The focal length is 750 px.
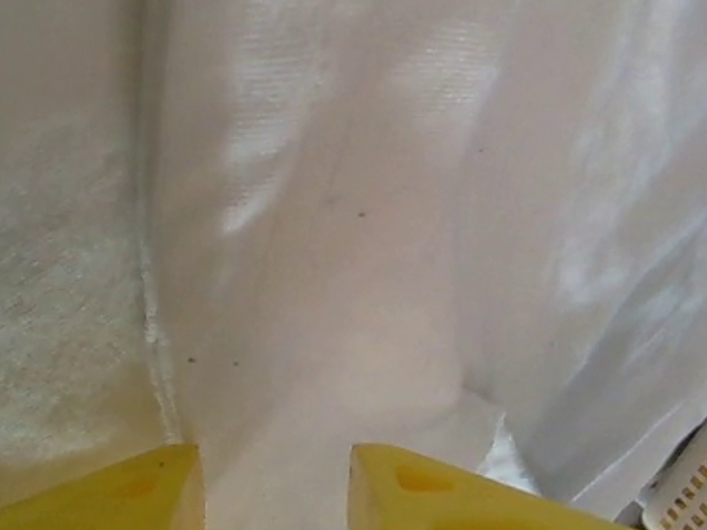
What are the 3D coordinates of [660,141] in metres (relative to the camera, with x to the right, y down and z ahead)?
(0.071, -0.029, 0.182)

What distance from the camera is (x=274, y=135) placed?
0.084 metres

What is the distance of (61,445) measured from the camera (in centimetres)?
9.2

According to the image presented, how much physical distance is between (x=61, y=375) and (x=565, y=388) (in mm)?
189

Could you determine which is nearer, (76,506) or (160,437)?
(76,506)

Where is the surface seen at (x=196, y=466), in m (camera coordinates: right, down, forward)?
(-0.019, 0.024, 0.089)

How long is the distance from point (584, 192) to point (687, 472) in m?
0.468

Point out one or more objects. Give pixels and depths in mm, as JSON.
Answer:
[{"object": "white t-shirt", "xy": [415, 130], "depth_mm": 105}]

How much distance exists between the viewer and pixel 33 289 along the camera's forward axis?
7.5cm

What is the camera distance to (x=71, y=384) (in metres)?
0.088

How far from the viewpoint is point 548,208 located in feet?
0.512

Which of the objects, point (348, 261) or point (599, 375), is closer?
point (348, 261)

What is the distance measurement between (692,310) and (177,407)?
0.881ft

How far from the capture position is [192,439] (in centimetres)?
10.3

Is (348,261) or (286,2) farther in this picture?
(348,261)

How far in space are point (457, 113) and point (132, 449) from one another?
0.218ft

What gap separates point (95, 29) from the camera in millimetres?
63

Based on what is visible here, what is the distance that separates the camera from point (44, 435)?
0.293 feet
